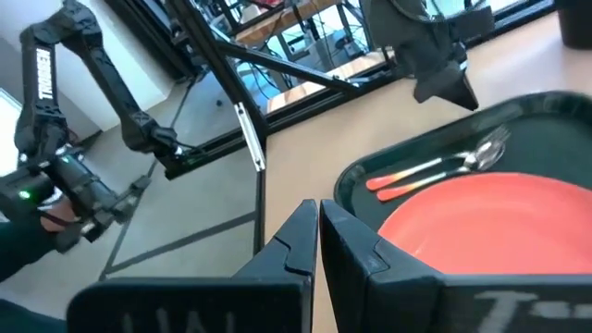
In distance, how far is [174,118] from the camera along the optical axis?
11.153 ft

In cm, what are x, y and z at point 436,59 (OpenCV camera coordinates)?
(16.8, -12.8, 35.4)

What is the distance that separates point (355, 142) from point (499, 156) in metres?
0.230

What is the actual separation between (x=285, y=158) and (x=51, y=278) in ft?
8.306

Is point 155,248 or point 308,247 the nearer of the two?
point 308,247

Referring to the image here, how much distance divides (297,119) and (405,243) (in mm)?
419

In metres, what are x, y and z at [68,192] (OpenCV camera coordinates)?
(-0.360, 0.041, 0.472)

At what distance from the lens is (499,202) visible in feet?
1.079

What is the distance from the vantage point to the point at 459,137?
45.2cm

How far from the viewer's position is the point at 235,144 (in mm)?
732

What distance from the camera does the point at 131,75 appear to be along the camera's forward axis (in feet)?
12.126

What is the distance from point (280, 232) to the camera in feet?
0.256

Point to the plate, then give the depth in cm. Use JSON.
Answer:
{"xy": [500, 222], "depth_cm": 32.1}

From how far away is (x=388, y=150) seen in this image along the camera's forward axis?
1.552 feet

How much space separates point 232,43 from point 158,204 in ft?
6.520

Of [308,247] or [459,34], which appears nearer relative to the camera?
[308,247]

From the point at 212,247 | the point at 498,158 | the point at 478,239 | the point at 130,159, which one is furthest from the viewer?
the point at 130,159

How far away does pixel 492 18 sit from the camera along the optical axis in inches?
14.22
